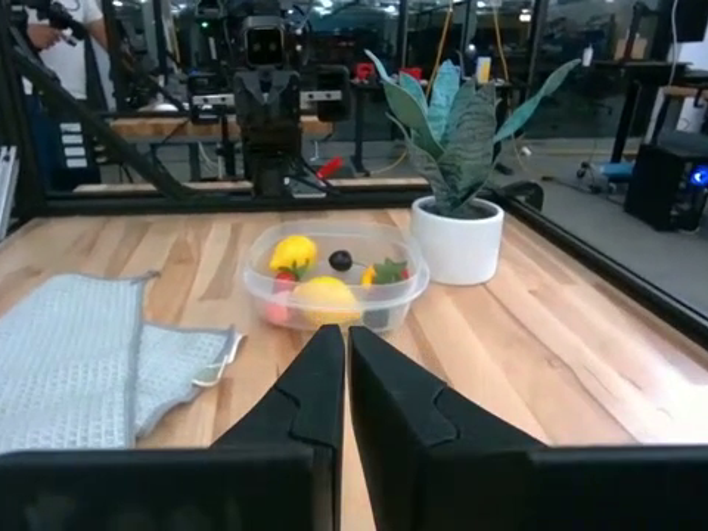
What distance is point (651,193) from the camera at in m? Answer in JSON. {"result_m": 3.24}
Estimate the real-world distance between point (648,73) and point (516,291). I need it in m. Answer in JSON. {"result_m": 4.01}
Between point (542,413) and point (516,291), which is further from where the shot was taken? Answer in JSON. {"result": "point (516,291)"}
